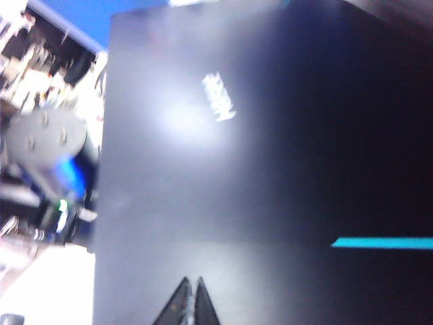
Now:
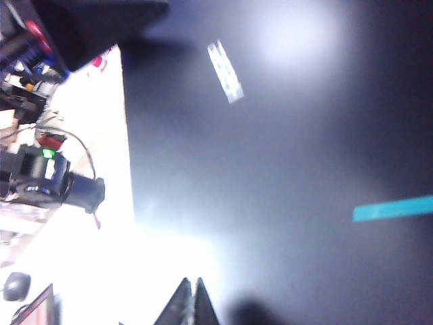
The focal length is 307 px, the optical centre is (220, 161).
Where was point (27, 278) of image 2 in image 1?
[21, 319]
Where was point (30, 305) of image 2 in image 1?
out of view
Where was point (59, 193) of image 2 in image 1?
[66, 235]
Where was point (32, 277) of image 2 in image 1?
[27, 316]
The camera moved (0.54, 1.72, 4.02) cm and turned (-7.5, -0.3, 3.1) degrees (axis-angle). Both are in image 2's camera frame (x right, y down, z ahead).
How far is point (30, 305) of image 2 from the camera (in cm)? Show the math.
Same point in image 1: out of view, so can't triangulate
Estimated depth ≈ 52.7 cm
